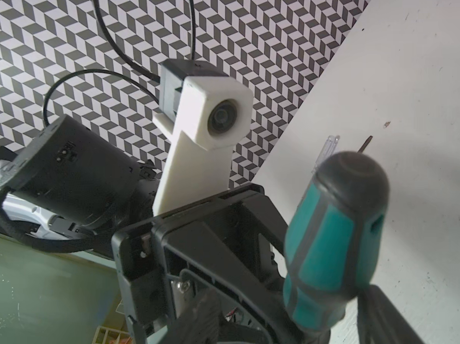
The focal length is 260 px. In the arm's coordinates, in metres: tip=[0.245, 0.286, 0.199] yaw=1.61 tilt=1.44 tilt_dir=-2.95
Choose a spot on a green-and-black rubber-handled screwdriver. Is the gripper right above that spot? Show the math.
Green-and-black rubber-handled screwdriver: at (333, 271)
Spot straight below the gripper: (294, 300)
Offset right in the image ≈ 0.027 m
Offset up in the image ≈ -0.003 m
Image right, in the arm's axes = (cos(yaw), sin(yaw)) = (cos(1.61), sin(1.61)) = (-0.039, 0.999)
Image up, in the arm's axes = (-sin(yaw), cos(yaw)) = (-0.999, -0.039)
Move = offset right × image right + offset up × image up = 0.027 × (-0.039, 0.999) + (-0.003) × (-0.999, -0.039) = (0.002, 0.027) m
Target = tip + move = (0.245, 0.286) + (0.002, 0.027) = (0.247, 0.313) m
Length of the move = √(0.002² + 0.027²) = 0.027 m
Lined up (within 0.02 m)? 0.027 ≥ 0.02, so no
